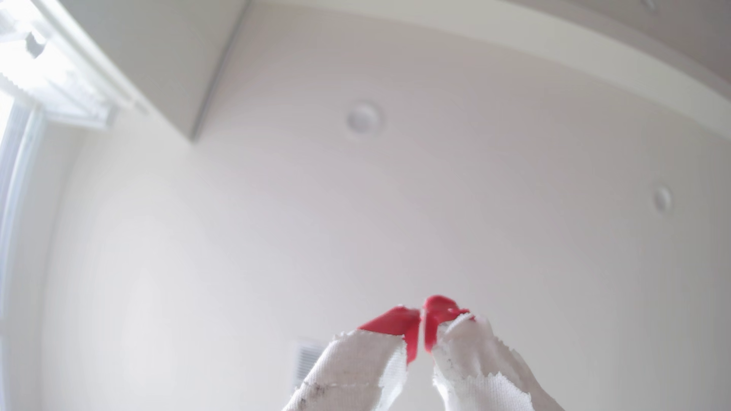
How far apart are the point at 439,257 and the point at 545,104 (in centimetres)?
39.4

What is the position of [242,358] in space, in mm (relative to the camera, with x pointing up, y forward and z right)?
(-265, 797, -261)

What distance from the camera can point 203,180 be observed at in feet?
2.760

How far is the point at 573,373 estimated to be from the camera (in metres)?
0.833

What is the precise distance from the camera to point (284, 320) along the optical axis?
0.814 m

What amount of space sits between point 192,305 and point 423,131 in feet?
1.804

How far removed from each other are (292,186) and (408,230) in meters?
0.226

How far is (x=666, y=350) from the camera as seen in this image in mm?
849

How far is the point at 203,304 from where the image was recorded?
806mm

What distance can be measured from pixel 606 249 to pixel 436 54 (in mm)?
535

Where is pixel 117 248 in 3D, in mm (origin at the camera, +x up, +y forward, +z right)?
(-68, 805, -537)

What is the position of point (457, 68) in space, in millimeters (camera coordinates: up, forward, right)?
(300, 909, 149)

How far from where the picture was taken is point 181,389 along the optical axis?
0.776m

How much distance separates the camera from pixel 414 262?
0.847m

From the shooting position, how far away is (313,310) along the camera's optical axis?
82.1cm

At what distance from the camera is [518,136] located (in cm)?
89.6

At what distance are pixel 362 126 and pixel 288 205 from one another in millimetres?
202

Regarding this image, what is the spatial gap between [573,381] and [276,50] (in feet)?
2.988
